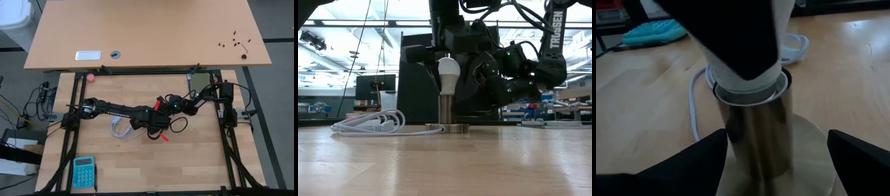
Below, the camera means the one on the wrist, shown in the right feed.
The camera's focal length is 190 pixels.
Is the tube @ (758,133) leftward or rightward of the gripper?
Looks like left.
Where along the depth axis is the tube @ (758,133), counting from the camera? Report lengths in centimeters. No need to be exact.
I'd estimate 9 centimeters.
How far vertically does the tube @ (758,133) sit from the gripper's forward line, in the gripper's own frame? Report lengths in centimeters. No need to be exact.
Move 1 centimeter up.
